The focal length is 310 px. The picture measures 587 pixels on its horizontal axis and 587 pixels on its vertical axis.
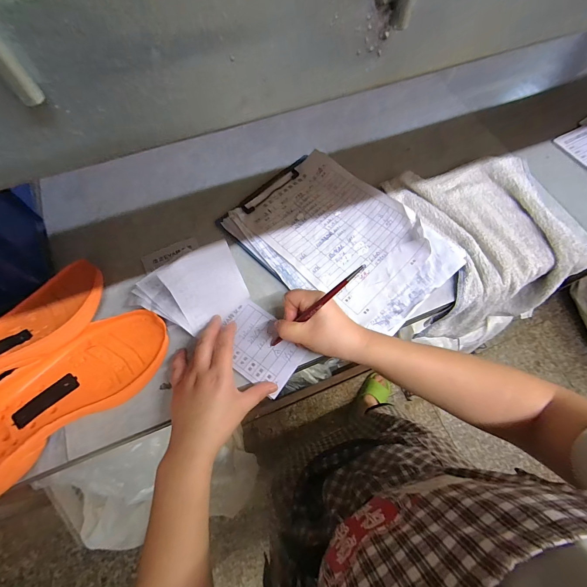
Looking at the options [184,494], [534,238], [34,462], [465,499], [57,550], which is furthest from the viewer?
[57,550]

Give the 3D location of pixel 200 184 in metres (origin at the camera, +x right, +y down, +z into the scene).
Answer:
(-0.159, -0.186, 0.521)

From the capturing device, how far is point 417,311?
42.6 centimetres

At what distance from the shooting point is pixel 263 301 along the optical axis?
17.26 inches

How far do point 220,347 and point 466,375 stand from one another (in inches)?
10.56

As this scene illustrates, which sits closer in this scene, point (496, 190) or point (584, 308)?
point (496, 190)

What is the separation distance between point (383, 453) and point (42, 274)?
54.5 centimetres

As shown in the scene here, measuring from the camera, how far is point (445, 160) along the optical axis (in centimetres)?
57.3

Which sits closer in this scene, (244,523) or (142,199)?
(142,199)

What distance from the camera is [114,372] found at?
38.0 centimetres

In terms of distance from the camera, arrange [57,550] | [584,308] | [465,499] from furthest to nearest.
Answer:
[584,308]
[57,550]
[465,499]

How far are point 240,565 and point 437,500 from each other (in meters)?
1.21

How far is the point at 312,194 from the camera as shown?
503 millimetres

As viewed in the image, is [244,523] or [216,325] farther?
[244,523]

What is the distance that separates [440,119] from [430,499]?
25.58 inches

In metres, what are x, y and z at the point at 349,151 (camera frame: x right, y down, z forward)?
(0.102, -0.258, 0.556)

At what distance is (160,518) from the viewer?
0.28 metres

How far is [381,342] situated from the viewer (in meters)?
0.35

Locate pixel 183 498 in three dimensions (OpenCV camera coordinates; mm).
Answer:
(-101, 189, 281)

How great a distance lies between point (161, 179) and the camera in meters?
0.52

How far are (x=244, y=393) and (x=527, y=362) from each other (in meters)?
1.56

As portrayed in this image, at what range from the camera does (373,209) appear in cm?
47.8

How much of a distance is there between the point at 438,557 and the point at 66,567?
151.5 cm
